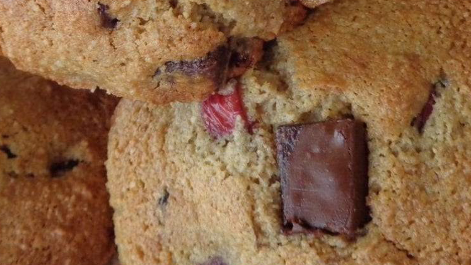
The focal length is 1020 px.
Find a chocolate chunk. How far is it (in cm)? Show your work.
Location: (323, 176)
Edges: (322, 122), (326, 232)
Size in pixels = √((326 - 322)² + (232 - 122)²) = 110 px
Real size ≈ 1.6 cm
Depth = focal length · real size / size in pixels = 1020 · 1.6 / 110 = 14.8 cm
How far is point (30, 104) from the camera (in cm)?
18.2
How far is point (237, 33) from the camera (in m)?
0.149
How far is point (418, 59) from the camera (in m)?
0.157
